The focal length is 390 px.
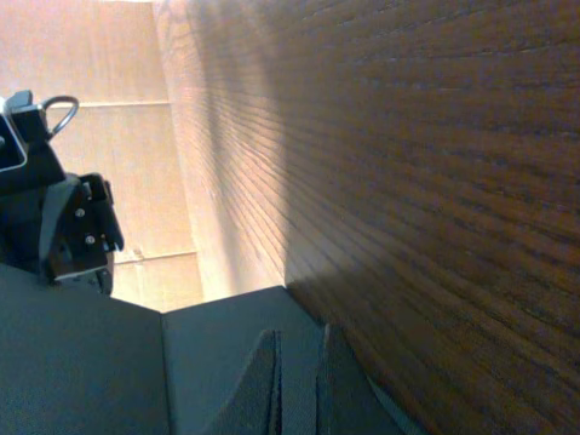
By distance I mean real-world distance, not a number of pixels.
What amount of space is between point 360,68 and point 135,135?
34.27 inches

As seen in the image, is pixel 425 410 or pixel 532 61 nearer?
pixel 532 61

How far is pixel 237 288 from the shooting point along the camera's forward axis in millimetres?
471

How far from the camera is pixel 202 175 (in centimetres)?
56.8

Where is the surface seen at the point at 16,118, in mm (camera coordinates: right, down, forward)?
(-179, -65, 248)

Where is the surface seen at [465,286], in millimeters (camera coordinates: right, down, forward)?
(46, 18, 105)

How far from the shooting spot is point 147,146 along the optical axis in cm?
91.2

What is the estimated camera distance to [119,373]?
0.572 feet

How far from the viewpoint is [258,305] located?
0.246 metres

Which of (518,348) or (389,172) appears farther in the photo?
(389,172)

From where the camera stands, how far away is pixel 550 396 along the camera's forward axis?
87 mm

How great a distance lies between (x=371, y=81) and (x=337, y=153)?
37 mm

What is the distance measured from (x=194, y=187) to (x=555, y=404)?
2.227ft

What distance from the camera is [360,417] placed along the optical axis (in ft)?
0.199

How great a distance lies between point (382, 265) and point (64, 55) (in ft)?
3.018

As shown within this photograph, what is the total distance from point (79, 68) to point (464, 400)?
0.953m

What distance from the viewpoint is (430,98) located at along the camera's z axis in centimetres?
10.3

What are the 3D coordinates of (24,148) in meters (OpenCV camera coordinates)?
(-0.179, -0.046, 0.255)

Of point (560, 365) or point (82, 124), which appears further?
point (82, 124)

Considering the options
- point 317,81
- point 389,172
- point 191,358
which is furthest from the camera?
point 191,358

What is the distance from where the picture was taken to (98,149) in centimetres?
88.1

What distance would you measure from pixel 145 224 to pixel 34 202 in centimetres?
72.2

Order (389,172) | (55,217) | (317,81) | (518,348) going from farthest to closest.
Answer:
(55,217) → (317,81) → (389,172) → (518,348)
